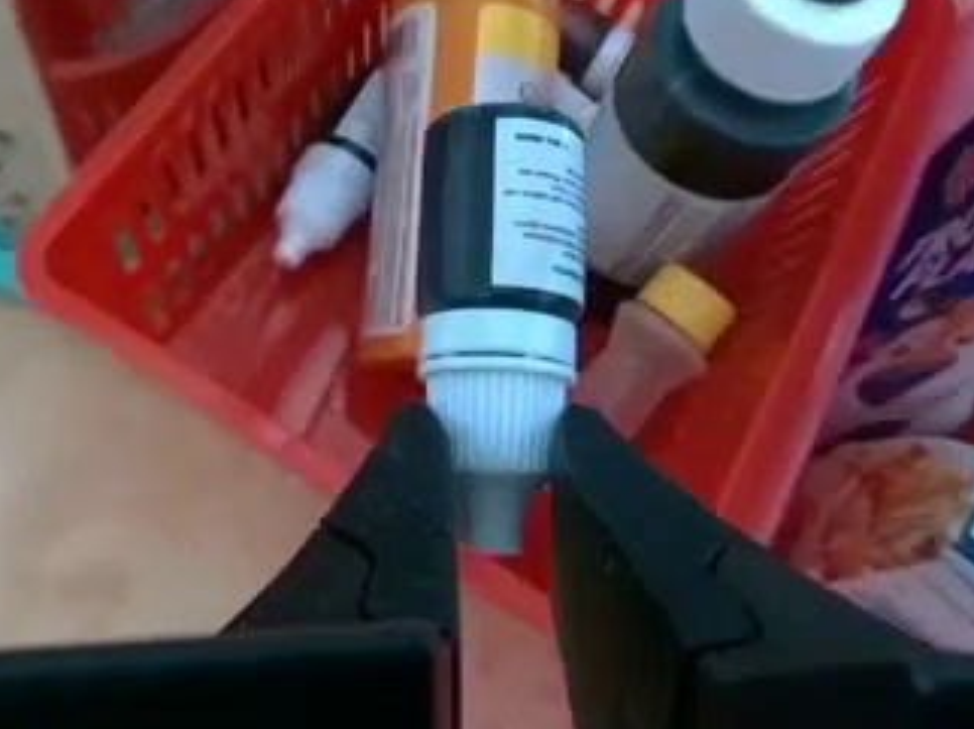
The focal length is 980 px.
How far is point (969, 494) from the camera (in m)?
0.138
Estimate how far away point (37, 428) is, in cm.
19.3
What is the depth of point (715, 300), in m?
0.175
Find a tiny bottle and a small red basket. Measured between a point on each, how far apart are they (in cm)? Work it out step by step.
Tiny bottle: at (666, 325), depth ~ 17.3 cm
Small red basket: at (143, 261), depth ~ 17.7 cm
Difference in the image plane ~ 9.4 cm
Depth difference = 17.7 - 17.3 = 0.4 cm
Distance = sqrt(difference in the image plane**2 + depth difference**2) = sqrt(9.4**2 + 0.4**2) = 9.4 cm
